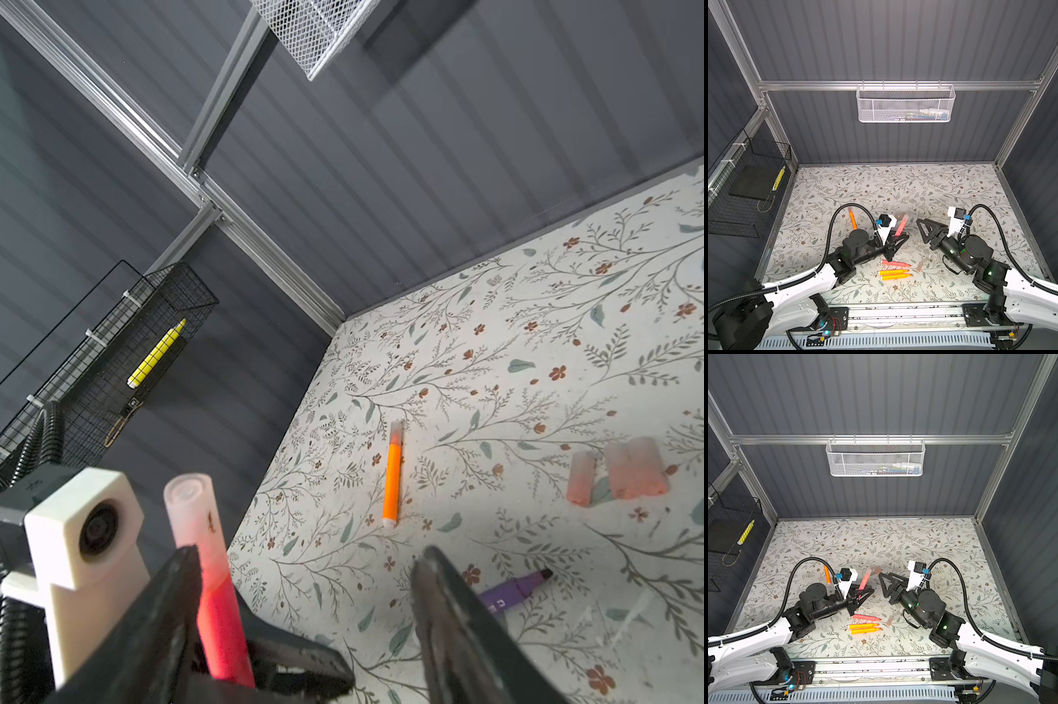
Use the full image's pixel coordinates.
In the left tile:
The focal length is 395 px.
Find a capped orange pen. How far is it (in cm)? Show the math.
Pixel: (391, 481)
Opposite edges: (390, 524), (396, 420)
Span in the image = sqrt((396 - 390)**2 + (524 - 420)**2) = 104 px
True span ~ 12.7 cm
Distance from the camera = focal length * true span / span in the image = 395 * 12.7 / 104 = 48.2 cm
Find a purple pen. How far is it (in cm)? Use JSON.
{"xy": [514, 588], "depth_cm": 29.3}
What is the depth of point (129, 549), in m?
0.175
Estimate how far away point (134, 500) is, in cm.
16.4
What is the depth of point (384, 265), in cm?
79.4
